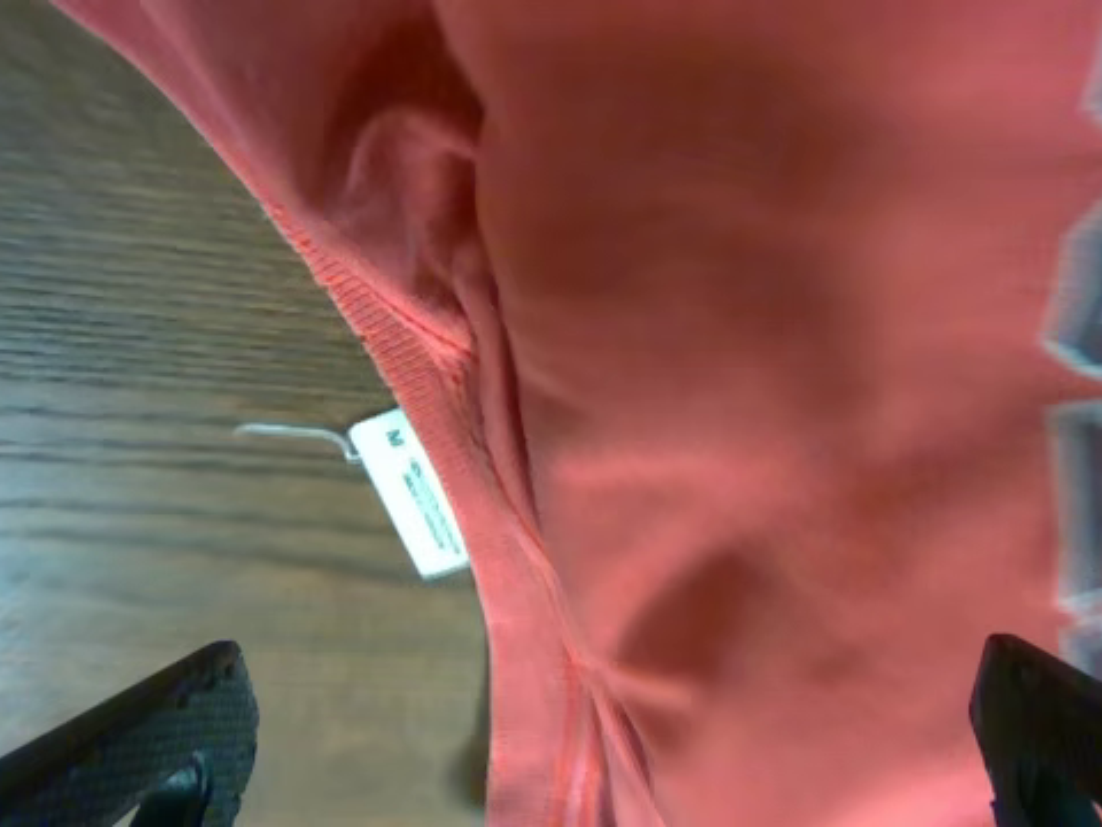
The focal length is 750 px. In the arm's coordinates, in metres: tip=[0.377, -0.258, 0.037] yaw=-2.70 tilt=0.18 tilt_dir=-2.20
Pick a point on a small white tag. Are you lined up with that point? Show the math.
Small white tag: at (396, 460)
Going straight down, the gripper lands at: (590, 567)
Offset right in the image ≈ -0.032 m
Offset up in the image ≈ 0.012 m
Image right, in the arm's axes = (cos(yaw), sin(yaw)) = (cos(-2.70), sin(-2.70)) = (-0.904, -0.427)
Image up, in the arm's axes = (-sin(yaw), cos(yaw)) = (0.427, -0.904)
Move = offset right · image right + offset up · image up = -0.032 · (-0.904, -0.427) + 0.012 · (0.427, -0.904) = (0.034, 0.003) m
Target = tip + move = (0.377, -0.258) + (0.034, 0.003) = (0.411, -0.255) m
Distance to move = √(0.034² + 0.003²) = 0.034 m
Lined up (within 0.02 m)? 0.034 ≥ 0.02, so no
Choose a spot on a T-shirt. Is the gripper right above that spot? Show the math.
T-shirt: at (839, 288)
Going straight down, the gripper lands at: (590, 567)
Offset right in the image ≈ 0.038 m
Offset up in the image ≈ 0.044 m
Image right, in the arm's axes = (cos(yaw), sin(yaw)) = (cos(-2.70), sin(-2.70)) = (-0.904, -0.427)
Image up, in the arm's axes = (-sin(yaw), cos(yaw)) = (0.427, -0.904)
Move = offset right · image right + offset up · image up = 0.038 · (-0.904, -0.427) + 0.044 · (0.427, -0.904) = (-0.016, -0.056) m
Target = tip + move = (0.377, -0.258) + (-0.016, -0.056) = (0.361, -0.314) m
Distance to move = √((-0.016)² + (-0.056)²) = 0.058 m
Lined up (within 0.02 m)? 0.058 ≥ 0.02, so no
